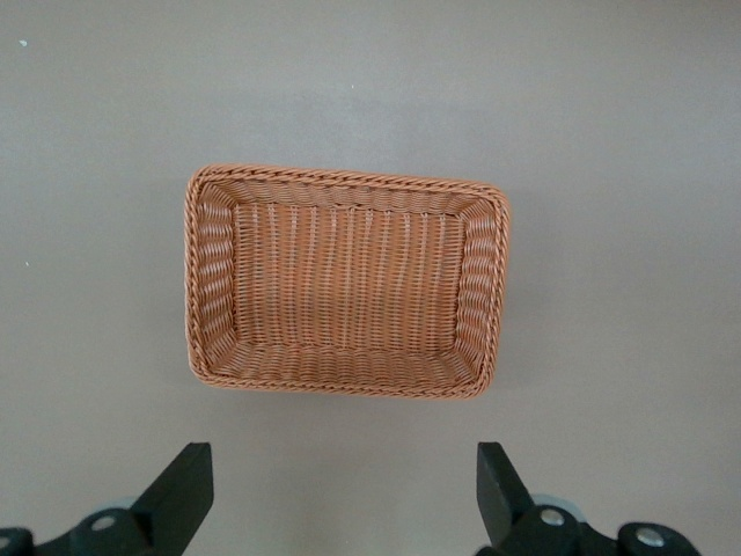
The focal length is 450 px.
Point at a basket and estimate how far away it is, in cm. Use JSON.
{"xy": [343, 283], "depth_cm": 54.1}
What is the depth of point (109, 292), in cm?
53.2
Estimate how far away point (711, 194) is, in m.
0.540
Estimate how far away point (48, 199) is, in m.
0.512
